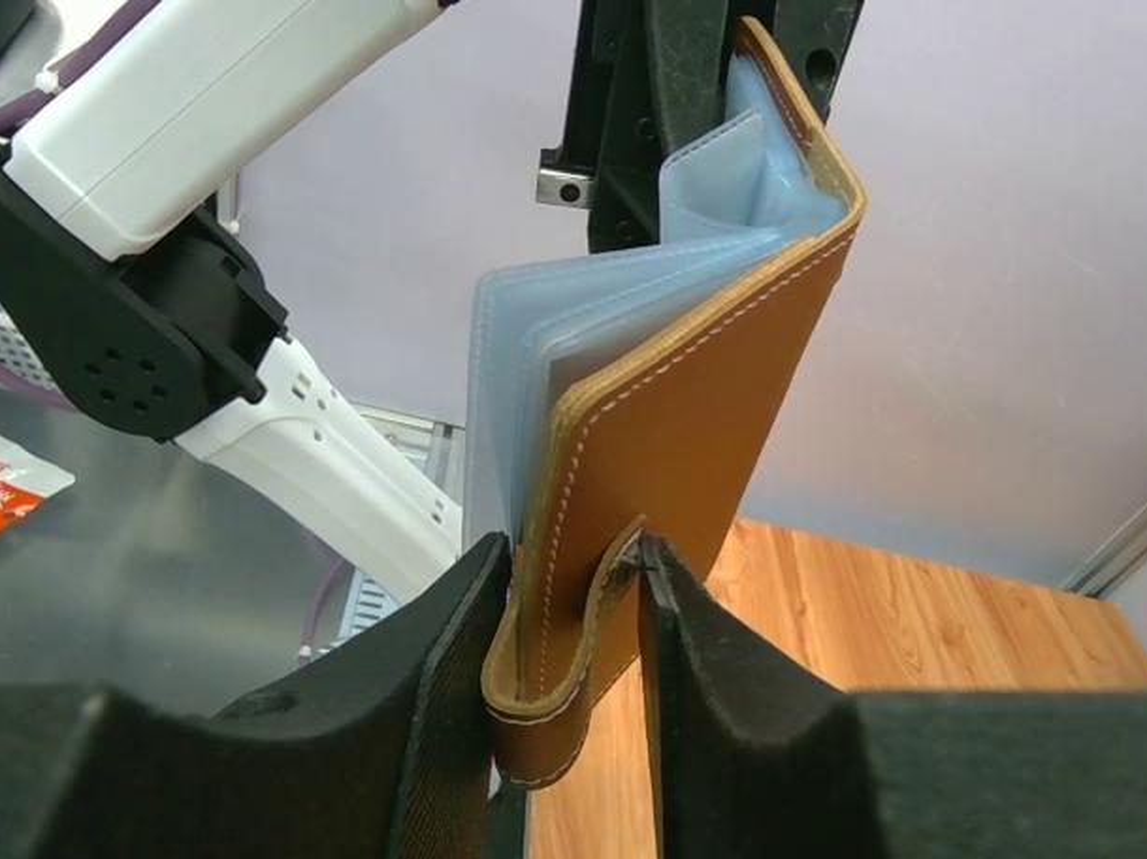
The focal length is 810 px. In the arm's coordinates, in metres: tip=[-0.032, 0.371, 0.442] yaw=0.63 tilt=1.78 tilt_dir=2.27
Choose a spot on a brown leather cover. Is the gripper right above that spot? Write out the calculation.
Brown leather cover: at (663, 422)
Where the gripper would land: (576, 553)
Offset right in the image ≈ 0.004 m
Offset up in the image ≈ -0.003 m
Image right, in the arm's axes = (cos(yaw), sin(yaw)) = (cos(0.63), sin(0.63)) = (0.808, 0.589)
Image up, in the arm's axes = (-sin(yaw), cos(yaw)) = (-0.589, 0.808)
Move = offset right * image right + offset up * image up = 0.004 * (0.808, 0.589) + (-0.003) * (-0.589, 0.808) = (0.005, 0.000) m
Goal = tip + move = (-0.032, 0.371) + (0.005, 0.000) = (-0.027, 0.371) m
Distance to move = sqrt(0.005^2 + 0.000^2) = 0.005 m
Lined up (within 0.02 m)? 0.005 < 0.02, so yes
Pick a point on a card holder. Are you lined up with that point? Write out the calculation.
Card holder: at (635, 343)
Where the gripper would land: (576, 553)
Offset right in the image ≈ -0.005 m, after correcting for the viewing angle (in raw pixels, the point is right of the landing spot)
Offset up in the image ≈ -0.001 m
Image right, in the arm's axes = (cos(yaw), sin(yaw)) = (cos(0.63), sin(0.63)) = (0.808, 0.589)
Image up, in the arm's axes = (-sin(yaw), cos(yaw)) = (-0.589, 0.808)
Move = offset right * image right + offset up * image up = -0.005 * (0.808, 0.589) + (-0.001) * (-0.589, 0.808) = (-0.003, -0.004) m
Goal = tip + move = (-0.032, 0.371) + (-0.003, -0.004) = (-0.035, 0.367) m
Distance to move = sqrt((-0.003)^2 + (-0.004)^2) = 0.005 m
Lined up (within 0.02 m)? 0.005 < 0.02, so yes
